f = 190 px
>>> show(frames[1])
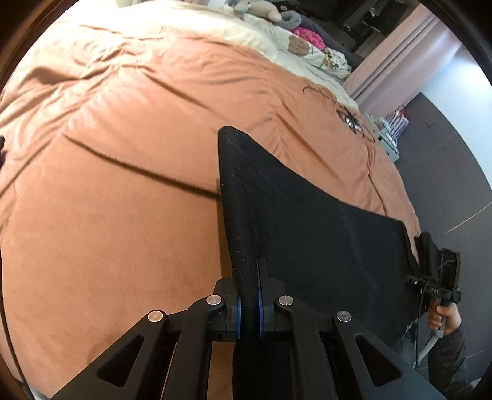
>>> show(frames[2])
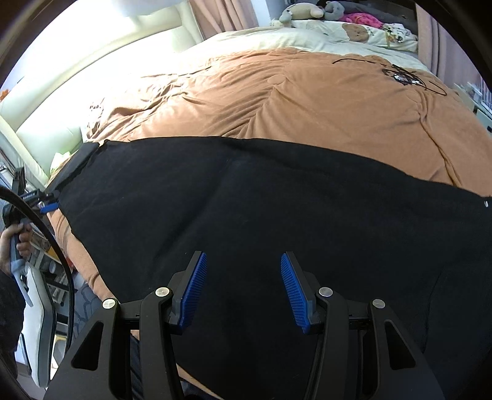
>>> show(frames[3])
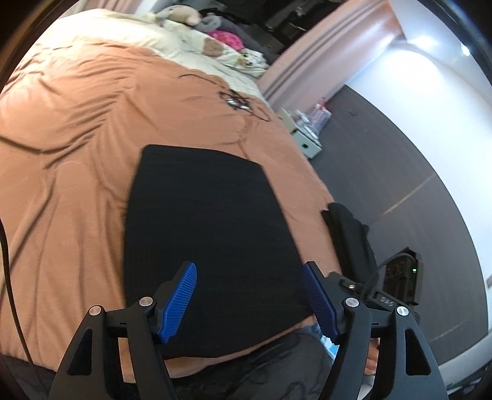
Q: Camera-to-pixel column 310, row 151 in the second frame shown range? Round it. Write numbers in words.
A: Twenty-three centimetres
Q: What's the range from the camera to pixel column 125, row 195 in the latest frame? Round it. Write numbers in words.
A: Twenty-one centimetres
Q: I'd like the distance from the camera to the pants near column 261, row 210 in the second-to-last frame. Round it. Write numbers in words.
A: Nineteen centimetres
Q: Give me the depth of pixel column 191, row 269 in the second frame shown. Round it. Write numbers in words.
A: Ten centimetres
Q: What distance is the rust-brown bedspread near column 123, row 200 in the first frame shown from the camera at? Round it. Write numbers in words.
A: Seventeen centimetres
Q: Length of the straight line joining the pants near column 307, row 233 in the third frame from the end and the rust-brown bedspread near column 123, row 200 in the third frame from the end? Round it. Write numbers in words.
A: Twenty-one centimetres
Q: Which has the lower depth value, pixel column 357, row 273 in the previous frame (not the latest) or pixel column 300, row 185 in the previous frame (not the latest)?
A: Pixel column 357, row 273 in the previous frame (not the latest)
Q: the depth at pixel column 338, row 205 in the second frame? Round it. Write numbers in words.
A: Eighteen centimetres
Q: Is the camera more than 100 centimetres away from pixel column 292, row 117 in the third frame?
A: Yes
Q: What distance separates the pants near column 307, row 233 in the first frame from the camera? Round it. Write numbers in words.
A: Twenty centimetres
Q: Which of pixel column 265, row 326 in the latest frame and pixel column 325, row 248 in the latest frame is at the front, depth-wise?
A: Pixel column 265, row 326 in the latest frame
